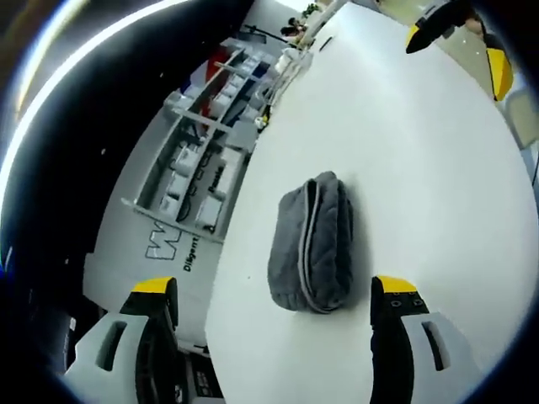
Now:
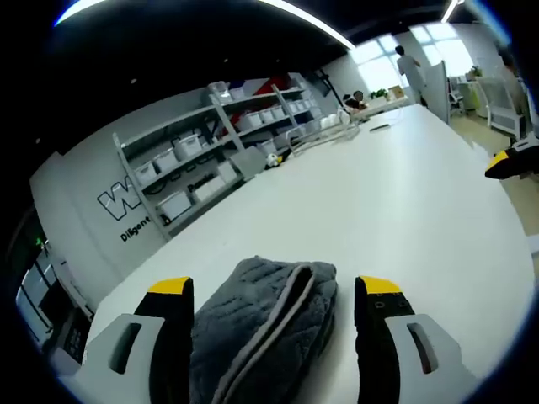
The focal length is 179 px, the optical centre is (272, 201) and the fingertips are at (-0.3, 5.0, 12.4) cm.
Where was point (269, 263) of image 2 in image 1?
[293, 192]
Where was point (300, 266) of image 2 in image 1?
[307, 182]
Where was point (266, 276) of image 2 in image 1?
[295, 199]
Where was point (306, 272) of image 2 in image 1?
[312, 183]
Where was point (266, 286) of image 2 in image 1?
[297, 204]
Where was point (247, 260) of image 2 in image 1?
[282, 198]
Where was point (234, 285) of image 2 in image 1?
[282, 217]
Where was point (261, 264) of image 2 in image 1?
[289, 195]
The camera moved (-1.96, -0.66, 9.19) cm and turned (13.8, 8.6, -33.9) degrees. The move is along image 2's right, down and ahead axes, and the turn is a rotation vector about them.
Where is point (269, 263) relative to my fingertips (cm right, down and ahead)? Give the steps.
In image 1: (293, 192)
Lens distortion: too large to triangulate
Estimated depth ≈ 17.0 cm
Right of the camera ≈ -0.4 cm
Down from the camera ≈ 6.2 cm
Offset = (right, down, depth) − fingertips = (-0.4, 6.2, 17.0) − (-0.3, 5.0, 12.4) = (-0.1, 1.2, 4.6) cm
Between the fingers? no
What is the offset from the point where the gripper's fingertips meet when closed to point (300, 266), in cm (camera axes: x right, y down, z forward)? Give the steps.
In image 1: (307, 182)
Lens distortion: too large to triangulate
Estimated depth ≈ 13.6 cm
Right of the camera ≈ 2.2 cm
Down from the camera ≈ 5.3 cm
Offset = (right, down, depth) − fingertips = (2.2, 5.3, 13.6) − (-0.3, 5.0, 12.4) = (2.5, 0.3, 1.2) cm
Between the fingers? maybe
